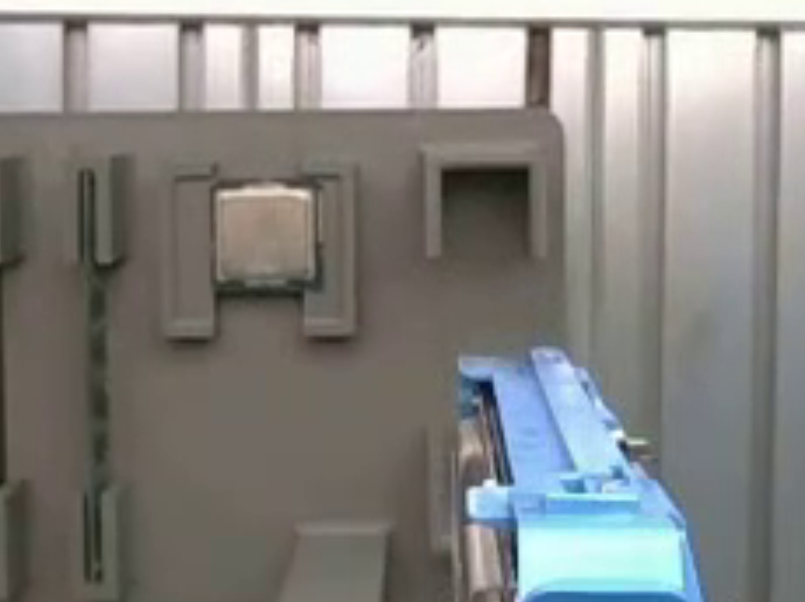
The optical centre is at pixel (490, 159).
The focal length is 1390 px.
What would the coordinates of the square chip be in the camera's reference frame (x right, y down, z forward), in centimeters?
[-7.3, 2.6, 45.5]
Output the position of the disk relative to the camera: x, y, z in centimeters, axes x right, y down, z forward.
[0.7, 3.8, 18.6]
